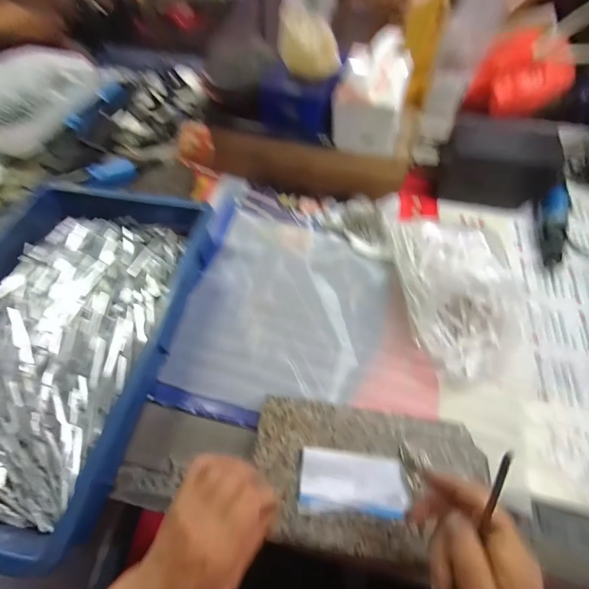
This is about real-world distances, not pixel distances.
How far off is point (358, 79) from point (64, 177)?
1.700 feet

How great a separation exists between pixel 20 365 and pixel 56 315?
7.0cm

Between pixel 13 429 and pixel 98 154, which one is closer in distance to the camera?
pixel 13 429

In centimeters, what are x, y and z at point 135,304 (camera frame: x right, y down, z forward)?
(-21.7, 1.3, 43.5)

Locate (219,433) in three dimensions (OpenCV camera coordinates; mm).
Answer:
(-89, 165, 379)

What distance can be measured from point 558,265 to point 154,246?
24.27 inches

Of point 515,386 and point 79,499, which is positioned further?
point 515,386

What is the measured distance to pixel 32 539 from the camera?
31.4 centimetres

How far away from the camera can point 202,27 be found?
1374mm

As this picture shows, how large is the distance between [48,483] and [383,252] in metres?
0.506

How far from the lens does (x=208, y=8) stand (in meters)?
1.335

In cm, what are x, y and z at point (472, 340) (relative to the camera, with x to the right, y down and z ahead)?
(22.7, 5.8, 40.6)

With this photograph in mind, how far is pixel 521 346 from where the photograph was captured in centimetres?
42.6

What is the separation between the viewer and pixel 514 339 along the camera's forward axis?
1.384 feet

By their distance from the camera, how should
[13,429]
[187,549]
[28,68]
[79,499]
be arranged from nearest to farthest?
[187,549] → [79,499] → [13,429] → [28,68]

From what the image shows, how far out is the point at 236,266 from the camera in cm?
50.2

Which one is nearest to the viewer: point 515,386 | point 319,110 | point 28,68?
point 515,386

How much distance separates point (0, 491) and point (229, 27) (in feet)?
5.634

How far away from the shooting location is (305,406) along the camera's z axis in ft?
1.199

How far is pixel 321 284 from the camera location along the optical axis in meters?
0.490

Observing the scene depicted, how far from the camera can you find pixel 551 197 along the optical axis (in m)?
0.537

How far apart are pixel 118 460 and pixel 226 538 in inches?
7.56

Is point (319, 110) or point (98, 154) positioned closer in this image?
point (319, 110)
